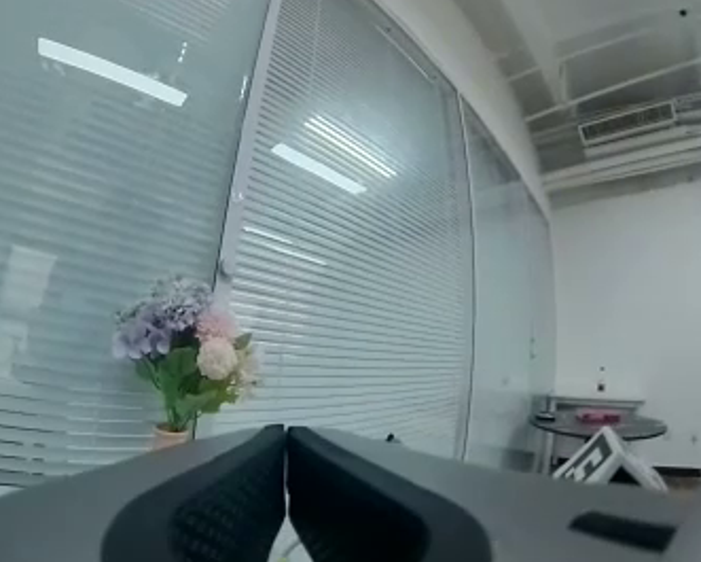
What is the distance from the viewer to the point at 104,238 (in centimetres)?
39.1

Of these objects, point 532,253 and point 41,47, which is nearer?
point 41,47

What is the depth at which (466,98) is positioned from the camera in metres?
1.644

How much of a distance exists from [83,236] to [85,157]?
0.129 m

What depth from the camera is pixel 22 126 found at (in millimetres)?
288

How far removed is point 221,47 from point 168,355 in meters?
0.652

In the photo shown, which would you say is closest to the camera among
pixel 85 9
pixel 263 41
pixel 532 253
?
pixel 85 9

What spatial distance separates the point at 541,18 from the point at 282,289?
291.9cm

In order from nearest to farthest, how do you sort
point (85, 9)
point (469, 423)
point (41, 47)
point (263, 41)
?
point (41, 47) → point (85, 9) → point (263, 41) → point (469, 423)

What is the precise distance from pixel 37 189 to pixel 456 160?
150.0 centimetres

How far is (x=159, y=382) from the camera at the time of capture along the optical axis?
0.334 m

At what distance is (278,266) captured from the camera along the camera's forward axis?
2.097 ft

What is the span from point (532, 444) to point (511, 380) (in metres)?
0.920

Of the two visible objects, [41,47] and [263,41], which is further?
[263,41]

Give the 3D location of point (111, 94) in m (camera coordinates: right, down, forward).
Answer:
(-0.392, -0.321, 0.394)

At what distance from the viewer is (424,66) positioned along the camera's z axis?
4.427 feet

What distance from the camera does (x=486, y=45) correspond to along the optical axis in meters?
2.398

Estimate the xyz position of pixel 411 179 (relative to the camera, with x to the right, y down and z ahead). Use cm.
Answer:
(21.8, -34.7, 108.2)

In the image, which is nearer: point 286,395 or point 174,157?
point 174,157

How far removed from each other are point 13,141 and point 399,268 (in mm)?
937

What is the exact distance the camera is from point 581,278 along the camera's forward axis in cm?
289.1

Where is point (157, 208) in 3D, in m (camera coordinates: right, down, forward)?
(-0.316, -0.120, 0.457)

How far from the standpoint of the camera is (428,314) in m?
1.067
